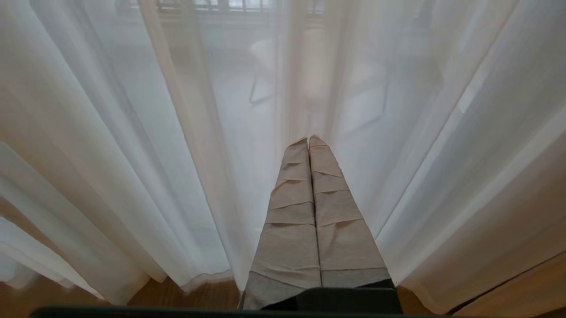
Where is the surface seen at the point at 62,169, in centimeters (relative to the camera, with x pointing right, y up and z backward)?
(-46.9, -2.0, -59.5)

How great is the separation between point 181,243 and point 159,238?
0.083 m

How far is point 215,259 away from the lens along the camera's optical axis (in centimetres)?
100.6

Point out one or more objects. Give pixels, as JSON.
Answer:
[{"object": "curtains", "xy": [132, 154]}]

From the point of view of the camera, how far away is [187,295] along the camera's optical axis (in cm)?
108.1

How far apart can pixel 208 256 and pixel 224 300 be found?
0.205 meters

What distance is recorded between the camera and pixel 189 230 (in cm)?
84.5

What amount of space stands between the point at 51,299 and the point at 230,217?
901mm

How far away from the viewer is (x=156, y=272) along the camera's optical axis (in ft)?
3.476

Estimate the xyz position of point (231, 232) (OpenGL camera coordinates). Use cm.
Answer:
(-14.5, -20.0, -77.8)

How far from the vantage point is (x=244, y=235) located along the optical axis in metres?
0.787

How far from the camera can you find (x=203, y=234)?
0.874 meters

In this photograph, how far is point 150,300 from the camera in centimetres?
106.7

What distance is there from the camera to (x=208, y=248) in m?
0.935
